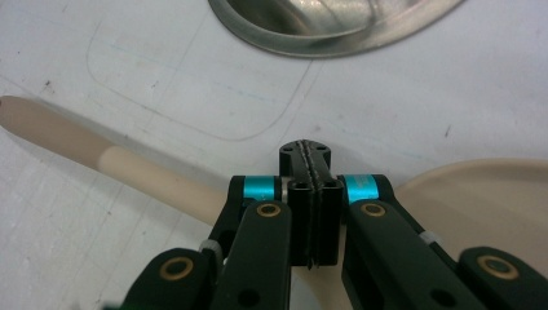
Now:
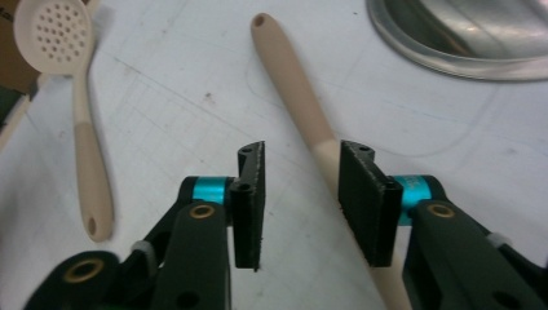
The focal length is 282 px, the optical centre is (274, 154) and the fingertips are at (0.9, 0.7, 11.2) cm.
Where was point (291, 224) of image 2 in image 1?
[128, 221]
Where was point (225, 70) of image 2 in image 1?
[66, 53]
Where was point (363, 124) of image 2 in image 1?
[196, 109]
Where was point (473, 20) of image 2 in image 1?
out of view
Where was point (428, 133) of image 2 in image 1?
[252, 115]
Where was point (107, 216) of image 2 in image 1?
out of view
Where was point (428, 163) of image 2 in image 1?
[250, 146]
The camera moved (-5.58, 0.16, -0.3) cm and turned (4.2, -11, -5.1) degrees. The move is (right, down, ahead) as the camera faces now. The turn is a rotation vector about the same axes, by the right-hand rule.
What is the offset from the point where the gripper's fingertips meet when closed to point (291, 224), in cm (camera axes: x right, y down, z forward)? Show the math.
Same point in image 1: (128, 221)
Lens distortion: small
With the camera's turn undone = (128, 221) rotated by (-4.2, 11, 5.1) degrees = (183, 227)
Disparity in x = 183 - 291 = -108 px
Pixels from centre = 183 - 274 = -91 px
Depth = (focal length × move right - pixels from centre × move ahead) / disparity = (282 × (-5.58) - (-91) × (-0.3)) / (-108) = (-1573.56 - 27.3) / (-108) = -1600.86 / (-108) = 14.8 cm
Right of the camera = (x - centre x) × depth / focal length = (291 - 274) × 14.8 / 282 = 0.9 cm
Down from the camera = (y - centre y) × depth / focal length = (224 - 154) × 14.8 / 282 = 3.7 cm
From the fingertips = (right, down, depth) - fingertips = (0.9, 3.7, 14.8) - (0.9, 0.7, 11.2) = (0.0, 3.0, 3.6) cm
Is that point where the fingertips would close? no
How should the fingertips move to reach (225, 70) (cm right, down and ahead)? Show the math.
Same point in image 1: (66, 53)
Lens distortion: small
With the camera's turn undone = (66, 53) rotated by (-4.2, 11, 5.1) degrees = (151, 72)
Disparity in x = 151 - 225 = -74 px
Pixels from centre = 151 - 274 = -123 px
Depth = (focal length × move right - pixels from centre × move ahead) / disparity = (282 × (-5.58) - (-123) × (-0.3)) / (-74) = (-1573.56 - 36.9) / (-74) = -1610.46 / (-74) = 21.8 cm
Right of the camera = (x - centre x) × depth / focal length = (225 - 274) × 21.8 / 282 = -3.8 cm
Down from the camera = (y - centre y) × depth / focal length = (70 - 154) × 21.8 / 282 = -6.5 cm
From the fingertips = (right, down, depth) - fingertips = (-3.8, -6.5, 21.8) - (0.9, 0.7, 11.2) = (-4.7, -7.2, 10.6) cm
Is that point where the fingertips would close? no
